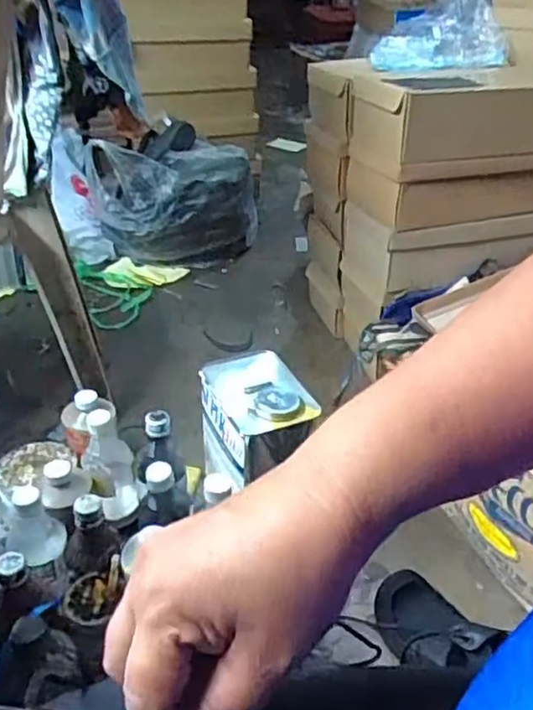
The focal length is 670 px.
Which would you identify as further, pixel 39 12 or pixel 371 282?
pixel 371 282

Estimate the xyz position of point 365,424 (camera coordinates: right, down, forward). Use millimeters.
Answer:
(40, 28, 269)

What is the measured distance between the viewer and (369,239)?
1.134 m

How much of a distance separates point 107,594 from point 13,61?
636 millimetres

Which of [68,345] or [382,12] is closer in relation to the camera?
[68,345]

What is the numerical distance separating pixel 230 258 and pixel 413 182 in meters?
0.681

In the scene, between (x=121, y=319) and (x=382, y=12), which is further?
(x=382, y=12)

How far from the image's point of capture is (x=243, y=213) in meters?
1.655

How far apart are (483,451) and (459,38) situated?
116.5 cm

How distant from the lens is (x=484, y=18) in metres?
1.196

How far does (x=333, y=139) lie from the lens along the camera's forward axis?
1.170m

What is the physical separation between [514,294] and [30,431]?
100.5cm

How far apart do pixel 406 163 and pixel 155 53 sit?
3.063 feet

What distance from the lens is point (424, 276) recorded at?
1.106 meters

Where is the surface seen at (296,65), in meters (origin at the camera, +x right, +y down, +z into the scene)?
(0.119, -1.151, 2.673)

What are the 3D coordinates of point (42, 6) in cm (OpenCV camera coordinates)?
(-25.3, -39.3, 76.2)

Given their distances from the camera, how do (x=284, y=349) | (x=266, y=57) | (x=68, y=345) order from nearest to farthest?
(x=68, y=345) < (x=284, y=349) < (x=266, y=57)

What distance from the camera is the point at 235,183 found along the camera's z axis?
1619mm

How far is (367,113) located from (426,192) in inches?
5.93

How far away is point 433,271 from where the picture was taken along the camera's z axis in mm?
1104

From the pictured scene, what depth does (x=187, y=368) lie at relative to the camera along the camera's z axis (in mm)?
1289

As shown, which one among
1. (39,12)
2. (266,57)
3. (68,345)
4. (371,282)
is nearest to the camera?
(39,12)

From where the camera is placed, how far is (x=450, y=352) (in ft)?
0.910
